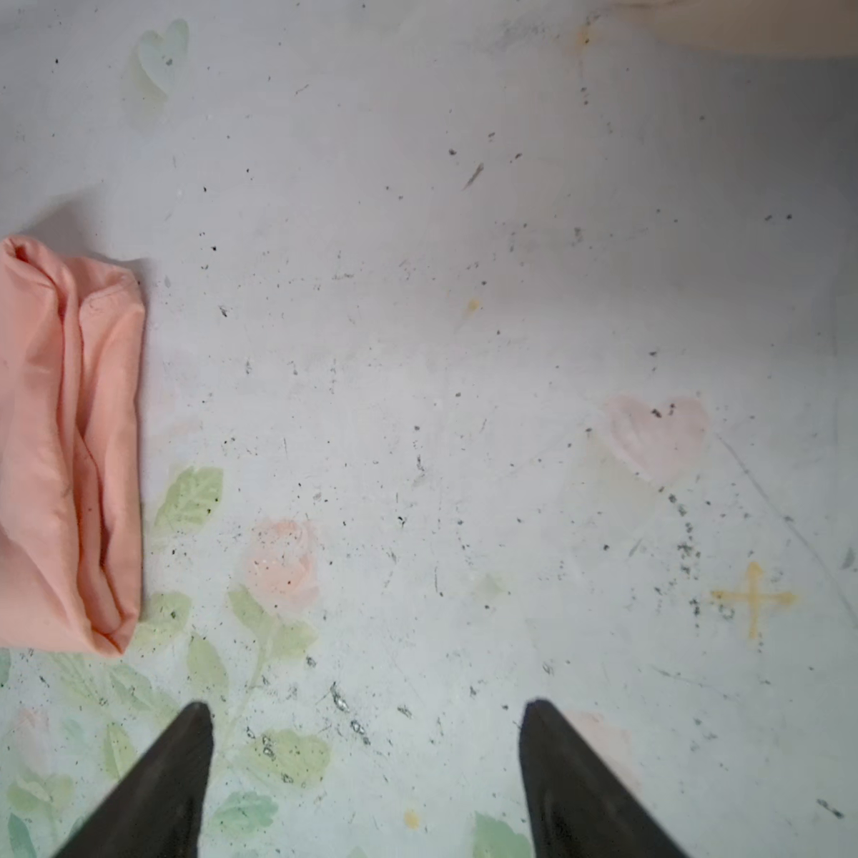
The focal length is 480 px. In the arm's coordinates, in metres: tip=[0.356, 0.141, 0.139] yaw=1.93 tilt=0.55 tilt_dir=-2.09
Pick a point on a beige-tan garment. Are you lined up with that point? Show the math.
Beige-tan garment: pixel (768, 28)
Going straight down, the gripper lands at: (467, 555)
Error right in the picture ≈ 0.102 m
Error up in the picture ≈ 0.184 m
Picture right, in the arm's axes = (cos(yaw), sin(yaw)) = (cos(1.93), sin(1.93)) = (-0.352, 0.936)
Picture up, in the arm's axes = (-sin(yaw), cos(yaw)) = (-0.936, -0.352)
Move = error right × picture right + error up × picture up = 0.102 × (-0.352, 0.936) + 0.184 × (-0.936, -0.352) = (-0.208, 0.031) m
Goal = tip + move = (0.356, 0.141) + (-0.208, 0.031) = (0.148, 0.172) m
Distance to move = √((-0.208)² + 0.031²) = 0.210 m
Lined up (within 0.02 m)? 0.210 ≥ 0.02, so no
